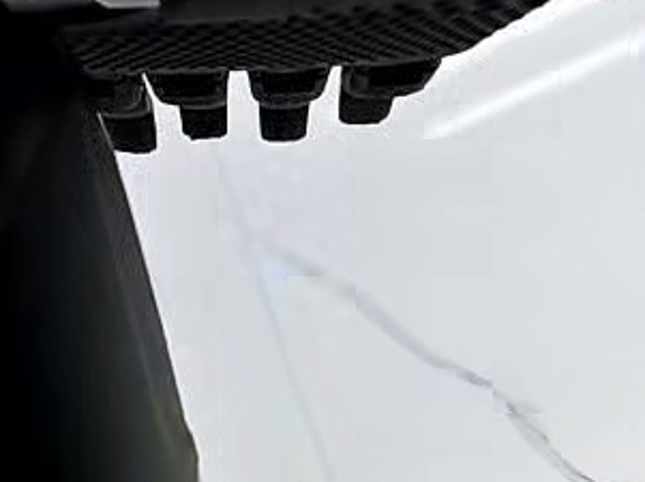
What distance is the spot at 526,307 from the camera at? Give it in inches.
19.9 in
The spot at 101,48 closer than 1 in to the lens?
No
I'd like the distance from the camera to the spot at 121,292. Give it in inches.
2.4 in
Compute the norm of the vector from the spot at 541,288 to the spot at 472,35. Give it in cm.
45.5 cm
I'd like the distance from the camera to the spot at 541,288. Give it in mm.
506 mm
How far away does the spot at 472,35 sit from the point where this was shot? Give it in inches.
3.1 in
